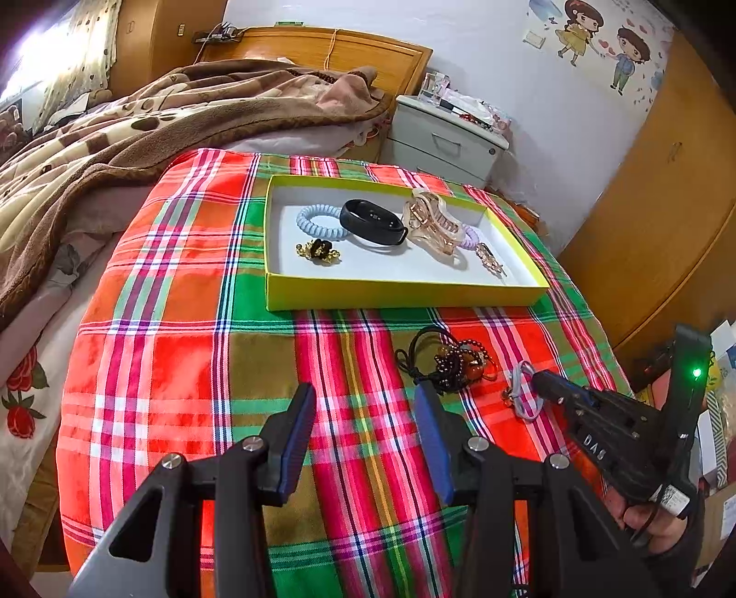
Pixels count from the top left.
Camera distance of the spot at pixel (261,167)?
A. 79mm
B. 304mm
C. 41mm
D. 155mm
B.
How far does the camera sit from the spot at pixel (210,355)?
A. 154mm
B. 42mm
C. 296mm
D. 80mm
A.
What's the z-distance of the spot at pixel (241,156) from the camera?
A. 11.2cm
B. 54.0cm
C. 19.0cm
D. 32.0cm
D.
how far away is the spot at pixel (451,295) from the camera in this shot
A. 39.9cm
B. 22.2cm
B.
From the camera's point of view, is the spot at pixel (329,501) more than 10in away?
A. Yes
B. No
B.
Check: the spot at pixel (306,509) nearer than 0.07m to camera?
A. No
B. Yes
A.
